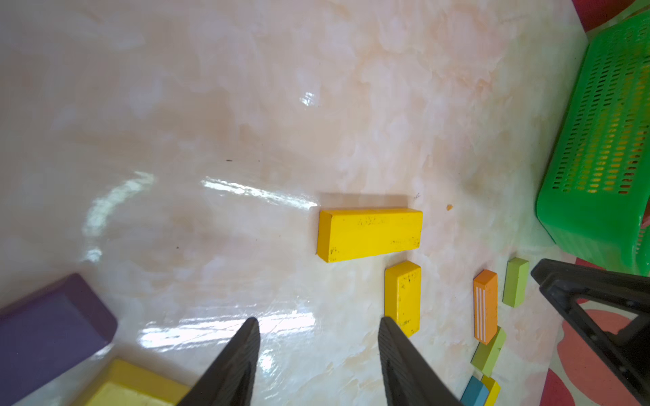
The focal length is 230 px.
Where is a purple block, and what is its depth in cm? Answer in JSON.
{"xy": [59, 324], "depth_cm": 8.5}
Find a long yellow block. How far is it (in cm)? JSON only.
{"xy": [375, 231], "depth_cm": 16.1}
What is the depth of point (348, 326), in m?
0.180
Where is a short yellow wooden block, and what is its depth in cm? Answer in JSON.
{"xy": [491, 384], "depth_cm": 32.0}
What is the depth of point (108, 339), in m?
0.094
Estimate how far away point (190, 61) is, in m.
0.106
